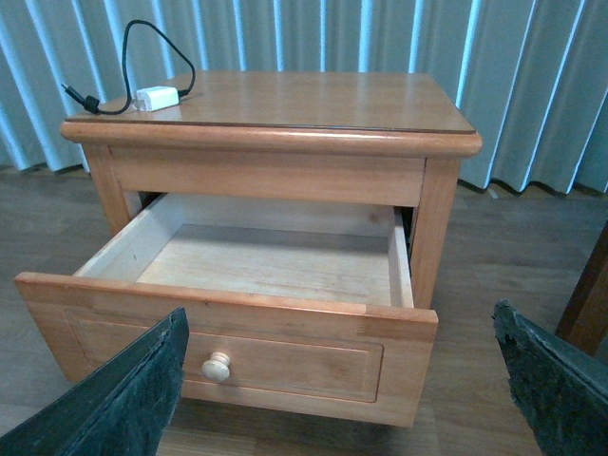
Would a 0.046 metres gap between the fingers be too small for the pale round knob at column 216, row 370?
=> No.
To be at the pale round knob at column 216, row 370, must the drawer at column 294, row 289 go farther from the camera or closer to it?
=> closer
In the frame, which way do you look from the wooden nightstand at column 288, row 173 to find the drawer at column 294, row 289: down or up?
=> down
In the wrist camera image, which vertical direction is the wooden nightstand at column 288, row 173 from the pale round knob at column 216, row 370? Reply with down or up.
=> up
